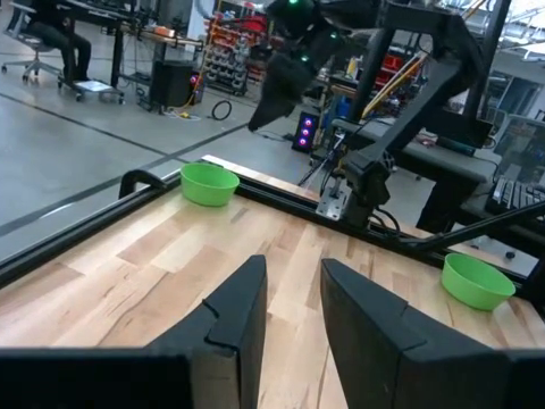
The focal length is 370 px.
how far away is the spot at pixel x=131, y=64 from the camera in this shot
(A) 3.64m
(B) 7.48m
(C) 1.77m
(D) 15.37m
A
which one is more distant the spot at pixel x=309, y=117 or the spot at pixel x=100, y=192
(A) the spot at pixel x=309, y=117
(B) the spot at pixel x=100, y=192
A
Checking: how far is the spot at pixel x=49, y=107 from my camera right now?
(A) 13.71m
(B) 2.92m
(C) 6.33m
B
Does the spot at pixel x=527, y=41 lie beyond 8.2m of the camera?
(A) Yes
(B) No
B
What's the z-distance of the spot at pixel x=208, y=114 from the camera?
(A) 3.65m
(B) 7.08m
A
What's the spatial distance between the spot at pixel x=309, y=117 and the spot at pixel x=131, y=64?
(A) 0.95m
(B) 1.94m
B
